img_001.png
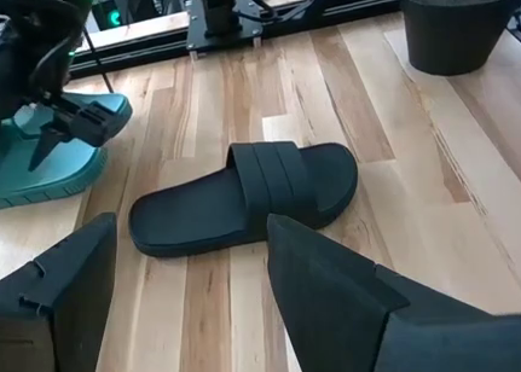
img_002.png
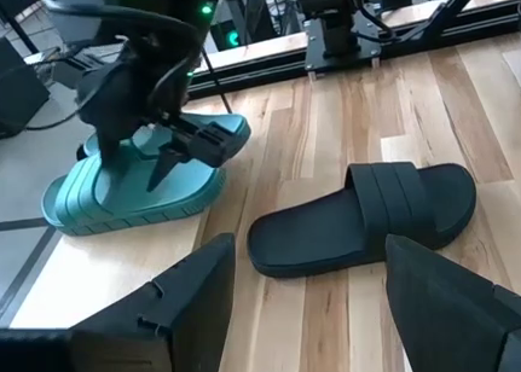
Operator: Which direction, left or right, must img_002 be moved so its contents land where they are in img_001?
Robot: Left
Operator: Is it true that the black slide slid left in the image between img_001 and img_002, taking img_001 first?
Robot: No
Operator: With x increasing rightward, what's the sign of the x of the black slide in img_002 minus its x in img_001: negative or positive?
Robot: Positive
